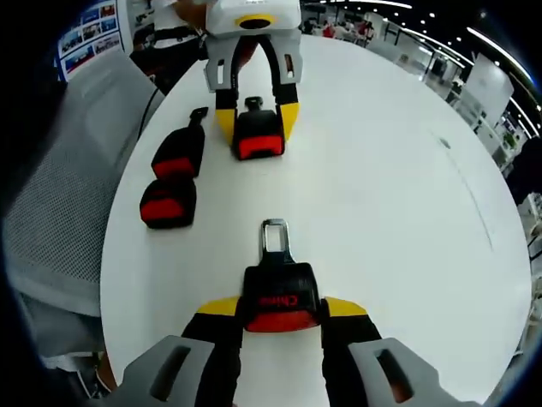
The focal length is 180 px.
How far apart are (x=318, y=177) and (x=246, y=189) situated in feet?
0.246

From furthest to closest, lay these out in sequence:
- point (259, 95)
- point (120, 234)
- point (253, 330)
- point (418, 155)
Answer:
point (259, 95) → point (418, 155) → point (120, 234) → point (253, 330)

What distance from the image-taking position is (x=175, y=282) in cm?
12.9

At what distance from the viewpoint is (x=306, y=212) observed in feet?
0.536

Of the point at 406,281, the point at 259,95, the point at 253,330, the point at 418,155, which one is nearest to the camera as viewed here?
the point at 253,330

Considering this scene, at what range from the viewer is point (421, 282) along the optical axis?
0.123 meters

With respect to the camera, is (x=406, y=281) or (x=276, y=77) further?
(x=276, y=77)

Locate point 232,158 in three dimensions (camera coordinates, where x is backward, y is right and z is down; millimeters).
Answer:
(-198, -44, -50)

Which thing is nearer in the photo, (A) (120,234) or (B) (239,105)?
(A) (120,234)

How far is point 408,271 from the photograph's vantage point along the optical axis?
0.130 metres

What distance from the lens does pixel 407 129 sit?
10.01 inches

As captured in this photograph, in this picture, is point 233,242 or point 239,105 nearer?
point 233,242

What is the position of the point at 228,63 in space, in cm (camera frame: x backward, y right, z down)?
(-14.1, -4.4, -14.2)

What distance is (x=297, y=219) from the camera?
0.160 meters

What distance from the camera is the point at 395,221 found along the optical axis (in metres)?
0.158

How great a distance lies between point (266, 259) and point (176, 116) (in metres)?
0.280

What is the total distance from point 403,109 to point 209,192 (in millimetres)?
454

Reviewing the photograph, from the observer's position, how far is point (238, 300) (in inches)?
3.68

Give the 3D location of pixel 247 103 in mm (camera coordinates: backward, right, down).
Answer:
(-254, -37, -158)

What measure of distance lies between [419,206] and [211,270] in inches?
9.36

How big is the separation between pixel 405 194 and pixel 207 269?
0.745ft

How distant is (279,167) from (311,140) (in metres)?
0.064

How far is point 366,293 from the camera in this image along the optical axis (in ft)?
0.408
